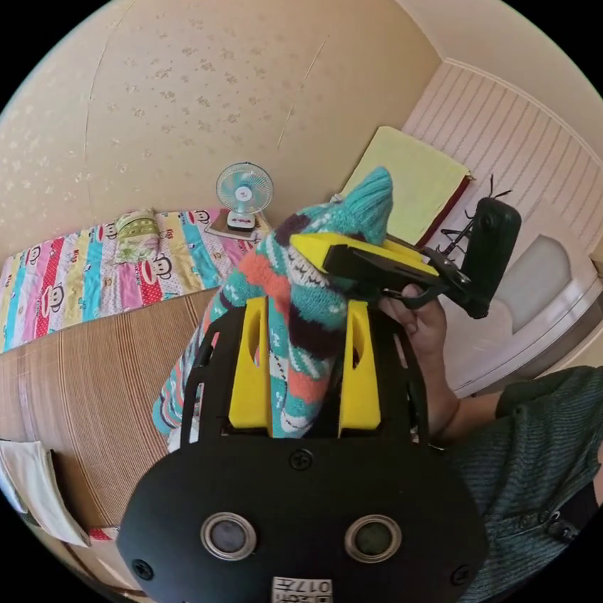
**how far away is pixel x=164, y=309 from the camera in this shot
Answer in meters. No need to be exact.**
0.77 m.

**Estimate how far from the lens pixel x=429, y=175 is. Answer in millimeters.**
1319 mm.

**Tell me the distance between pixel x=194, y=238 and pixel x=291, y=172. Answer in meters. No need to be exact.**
0.98 m.

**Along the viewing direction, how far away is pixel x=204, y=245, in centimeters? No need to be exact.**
113 cm.

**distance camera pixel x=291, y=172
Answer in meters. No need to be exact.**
1.51 m.

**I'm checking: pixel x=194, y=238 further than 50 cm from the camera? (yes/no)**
Yes.

